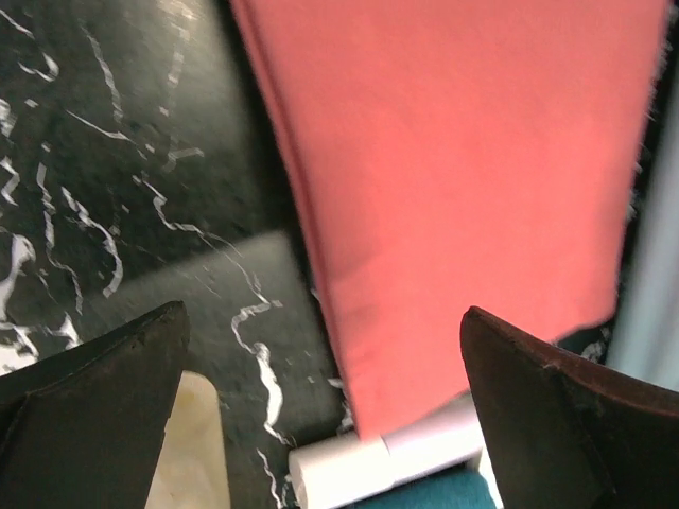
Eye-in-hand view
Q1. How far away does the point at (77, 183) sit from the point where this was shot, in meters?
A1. 0.144m

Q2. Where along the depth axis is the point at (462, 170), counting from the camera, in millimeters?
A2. 177mm

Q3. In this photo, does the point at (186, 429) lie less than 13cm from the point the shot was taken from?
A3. Nope

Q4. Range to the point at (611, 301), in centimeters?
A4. 27.3cm

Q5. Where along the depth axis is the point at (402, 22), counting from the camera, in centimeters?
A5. 14.0cm

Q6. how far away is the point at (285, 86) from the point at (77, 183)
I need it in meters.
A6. 0.073m

